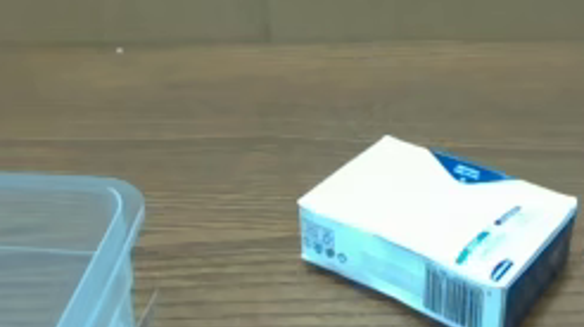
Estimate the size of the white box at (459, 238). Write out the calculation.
Actual size ≈ 11.2 cm
Endpoints: (331, 178), (550, 281)
Size in pixels = √((550 - 331)² + (281 - 178)²) = 242 px
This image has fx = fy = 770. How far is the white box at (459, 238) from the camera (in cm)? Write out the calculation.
Depth = focal length · actual size / size in pixels = 770 · 11.2 / 242 = 35.6 cm
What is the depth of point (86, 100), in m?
0.578
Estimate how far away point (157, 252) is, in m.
0.410
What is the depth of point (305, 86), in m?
0.572
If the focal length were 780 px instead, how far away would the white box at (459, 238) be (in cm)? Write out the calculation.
Depth = focal length · actual size / size in pixels = 780 · 11.2 / 242 = 36.1 cm
